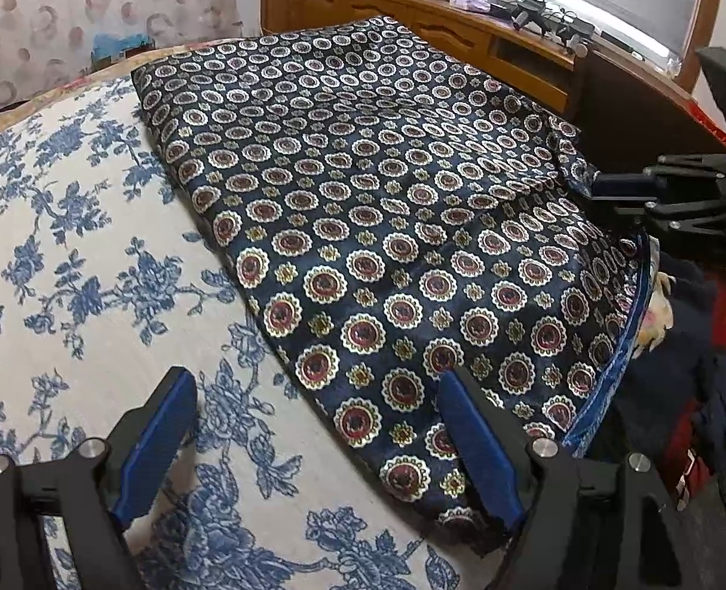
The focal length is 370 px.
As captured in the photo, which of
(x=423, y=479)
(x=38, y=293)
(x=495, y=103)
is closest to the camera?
(x=423, y=479)

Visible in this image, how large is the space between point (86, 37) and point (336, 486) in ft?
6.900

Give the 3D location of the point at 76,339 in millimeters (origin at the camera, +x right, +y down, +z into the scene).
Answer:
(-114, 20, 114)

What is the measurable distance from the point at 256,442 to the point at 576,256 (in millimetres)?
157

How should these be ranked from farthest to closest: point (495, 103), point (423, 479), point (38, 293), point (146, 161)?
point (495, 103)
point (146, 161)
point (38, 293)
point (423, 479)

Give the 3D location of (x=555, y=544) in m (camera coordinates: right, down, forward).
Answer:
(0.036, 0.045, 0.048)

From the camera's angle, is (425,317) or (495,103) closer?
(425,317)

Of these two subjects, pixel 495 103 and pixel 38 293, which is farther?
pixel 495 103

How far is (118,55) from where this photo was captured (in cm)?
117.5

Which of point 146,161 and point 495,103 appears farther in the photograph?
point 495,103

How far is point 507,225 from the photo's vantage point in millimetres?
166

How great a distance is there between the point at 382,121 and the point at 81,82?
1270 mm

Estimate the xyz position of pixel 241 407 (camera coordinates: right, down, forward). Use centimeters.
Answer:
(-4.0, 3.9, 11.6)

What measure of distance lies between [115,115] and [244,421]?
264 mm

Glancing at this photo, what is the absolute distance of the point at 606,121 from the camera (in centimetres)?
55.5

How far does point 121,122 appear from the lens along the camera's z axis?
21.2 cm

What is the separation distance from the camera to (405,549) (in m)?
0.095

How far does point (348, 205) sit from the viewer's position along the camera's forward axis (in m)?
0.163

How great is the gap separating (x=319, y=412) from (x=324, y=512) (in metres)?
0.035

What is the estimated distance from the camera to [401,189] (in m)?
0.176

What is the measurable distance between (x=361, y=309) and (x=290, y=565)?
0.089 m

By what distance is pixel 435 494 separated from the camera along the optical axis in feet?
0.308

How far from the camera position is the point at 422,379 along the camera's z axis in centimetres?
11.5
